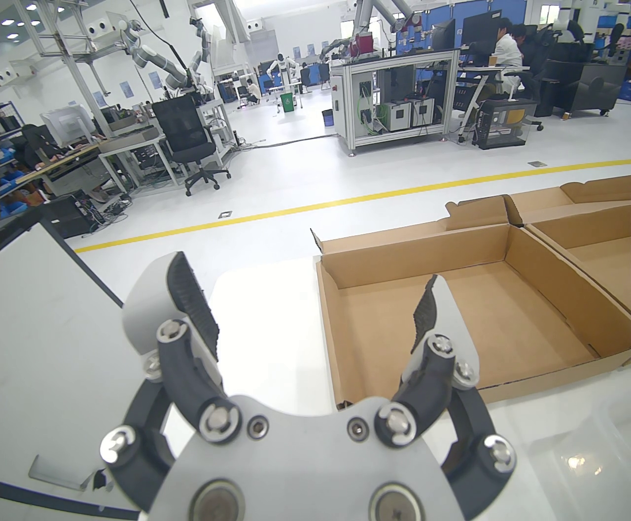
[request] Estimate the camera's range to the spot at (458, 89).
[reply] Approximately 2.72 m
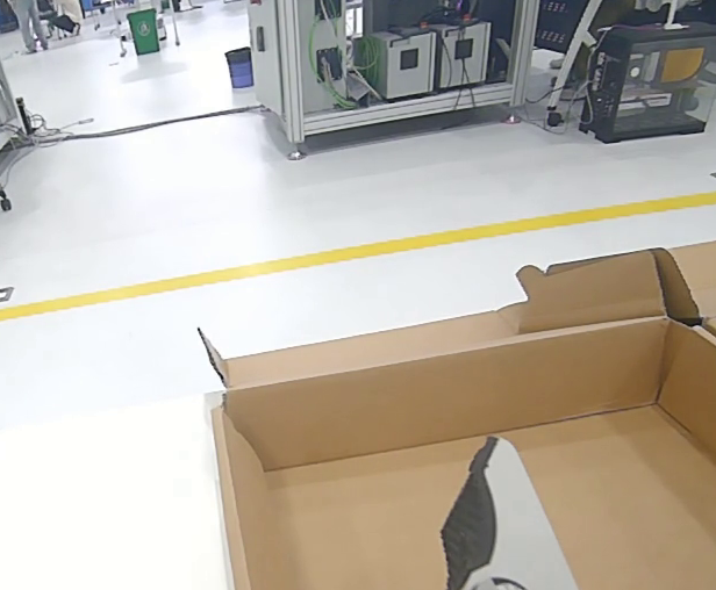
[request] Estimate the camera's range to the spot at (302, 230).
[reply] Approximately 2.41 m
